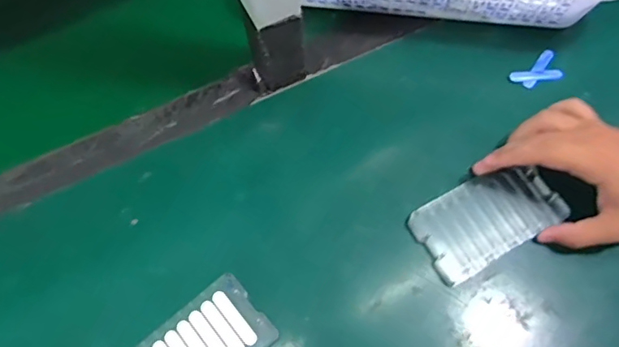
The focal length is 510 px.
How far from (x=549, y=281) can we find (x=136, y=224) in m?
0.36

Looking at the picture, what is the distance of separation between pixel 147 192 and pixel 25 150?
0.31m

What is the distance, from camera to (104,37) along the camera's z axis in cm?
53.8

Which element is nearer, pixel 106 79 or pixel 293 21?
pixel 293 21

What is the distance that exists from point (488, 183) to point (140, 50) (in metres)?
0.38

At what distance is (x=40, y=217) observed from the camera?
18.00 inches

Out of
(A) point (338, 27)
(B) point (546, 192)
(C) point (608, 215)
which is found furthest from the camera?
(A) point (338, 27)

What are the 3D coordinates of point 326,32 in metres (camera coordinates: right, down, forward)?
(0.019, -0.150, 0.538)

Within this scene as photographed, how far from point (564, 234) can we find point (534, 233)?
0.078ft

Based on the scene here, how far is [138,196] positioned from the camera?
0.46 metres

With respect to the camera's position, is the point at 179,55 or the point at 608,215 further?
the point at 179,55

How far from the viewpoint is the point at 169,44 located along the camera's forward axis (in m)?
0.56

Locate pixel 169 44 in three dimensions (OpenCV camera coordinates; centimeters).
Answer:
(-15.4, -14.1, 55.7)

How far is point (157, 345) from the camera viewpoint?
0.40 m

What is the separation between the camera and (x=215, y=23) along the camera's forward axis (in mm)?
567

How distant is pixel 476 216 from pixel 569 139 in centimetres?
9.5

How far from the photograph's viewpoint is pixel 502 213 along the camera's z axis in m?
0.44

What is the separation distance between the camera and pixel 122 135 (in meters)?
0.49

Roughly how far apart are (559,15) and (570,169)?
18.5cm

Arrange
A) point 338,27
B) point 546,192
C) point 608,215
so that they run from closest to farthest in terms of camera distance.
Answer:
1. point 608,215
2. point 546,192
3. point 338,27

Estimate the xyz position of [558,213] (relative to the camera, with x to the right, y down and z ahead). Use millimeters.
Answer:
(215, 35, 439)

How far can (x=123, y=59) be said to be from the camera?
1.775 feet

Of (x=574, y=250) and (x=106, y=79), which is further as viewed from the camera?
(x=106, y=79)
